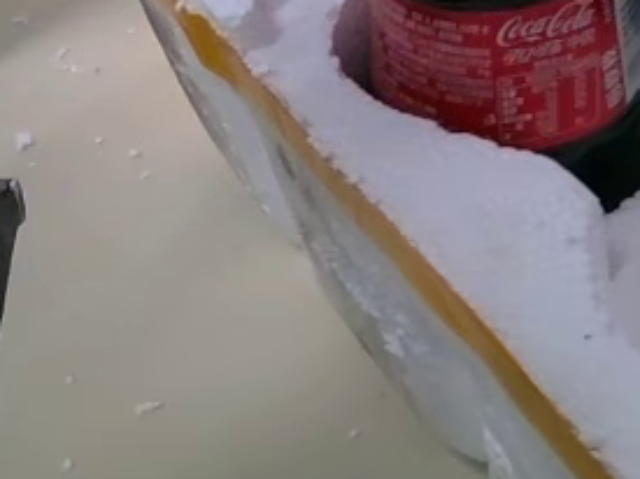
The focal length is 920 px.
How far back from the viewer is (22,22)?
15.26 inches

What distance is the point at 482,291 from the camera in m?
0.143

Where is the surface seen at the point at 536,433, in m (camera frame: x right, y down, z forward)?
(0.031, 0.028, 0.142)

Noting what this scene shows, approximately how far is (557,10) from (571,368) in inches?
2.30

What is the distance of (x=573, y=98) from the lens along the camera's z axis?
0.542 feet

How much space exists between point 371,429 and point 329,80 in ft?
0.337

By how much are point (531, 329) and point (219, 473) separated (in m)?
0.126

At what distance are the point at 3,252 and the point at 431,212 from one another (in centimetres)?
7.8

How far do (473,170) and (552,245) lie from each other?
19 mm

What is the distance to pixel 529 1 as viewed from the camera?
150 millimetres

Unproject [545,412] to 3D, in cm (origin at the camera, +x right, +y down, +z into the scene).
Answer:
(3.1, 2.4, 13.3)

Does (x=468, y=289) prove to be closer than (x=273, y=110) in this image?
Yes

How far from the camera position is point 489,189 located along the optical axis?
0.499 ft

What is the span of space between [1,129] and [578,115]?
245mm

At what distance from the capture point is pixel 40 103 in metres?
0.349

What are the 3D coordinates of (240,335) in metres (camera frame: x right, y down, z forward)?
(-0.023, 0.027, 0.265)

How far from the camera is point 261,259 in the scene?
280mm

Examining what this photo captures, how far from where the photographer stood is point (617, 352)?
132 mm

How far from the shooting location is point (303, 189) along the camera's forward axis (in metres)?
0.196
